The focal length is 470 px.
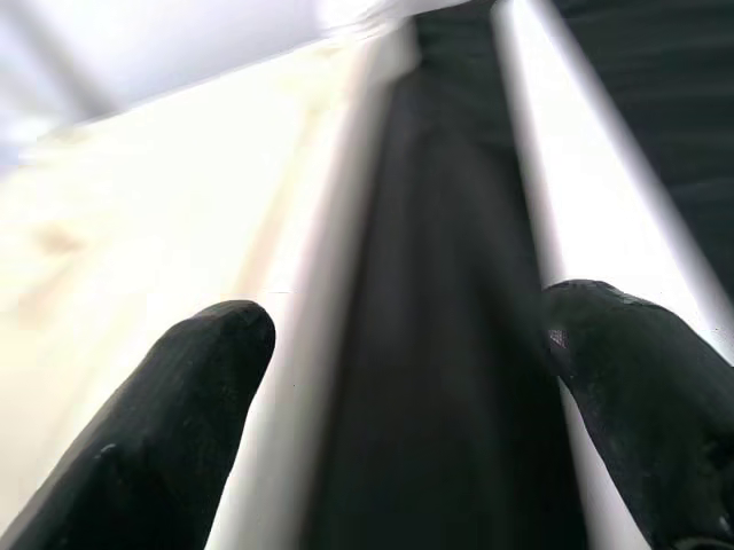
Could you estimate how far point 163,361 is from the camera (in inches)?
2.74

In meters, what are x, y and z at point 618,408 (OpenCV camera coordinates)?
(0.039, 0.021, 0.072)

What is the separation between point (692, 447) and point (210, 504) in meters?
0.067

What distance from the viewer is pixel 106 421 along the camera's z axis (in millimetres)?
60

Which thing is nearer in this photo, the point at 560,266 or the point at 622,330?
the point at 622,330

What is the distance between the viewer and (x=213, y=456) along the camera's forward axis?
7.0 centimetres

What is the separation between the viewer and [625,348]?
7.5 centimetres

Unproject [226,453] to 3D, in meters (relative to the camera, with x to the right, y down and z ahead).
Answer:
(-0.023, 0.030, 0.075)

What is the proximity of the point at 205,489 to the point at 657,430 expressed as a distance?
0.064 metres

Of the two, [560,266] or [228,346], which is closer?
[228,346]

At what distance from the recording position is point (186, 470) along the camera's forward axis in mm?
63

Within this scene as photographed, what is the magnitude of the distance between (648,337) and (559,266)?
119 millimetres

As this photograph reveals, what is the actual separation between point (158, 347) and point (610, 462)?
7.6cm

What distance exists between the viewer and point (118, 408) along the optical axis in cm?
6.2

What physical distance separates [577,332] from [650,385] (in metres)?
0.018

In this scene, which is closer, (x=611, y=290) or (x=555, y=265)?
(x=611, y=290)

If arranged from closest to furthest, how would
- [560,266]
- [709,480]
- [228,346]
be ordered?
[709,480] < [228,346] < [560,266]

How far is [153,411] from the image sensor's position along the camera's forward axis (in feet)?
0.198

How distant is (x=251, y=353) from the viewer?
8.9 cm

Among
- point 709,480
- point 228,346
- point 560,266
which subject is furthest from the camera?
point 560,266

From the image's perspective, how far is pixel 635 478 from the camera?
0.068 metres

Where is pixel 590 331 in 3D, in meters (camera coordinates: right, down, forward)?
(0.039, 0.011, 0.081)
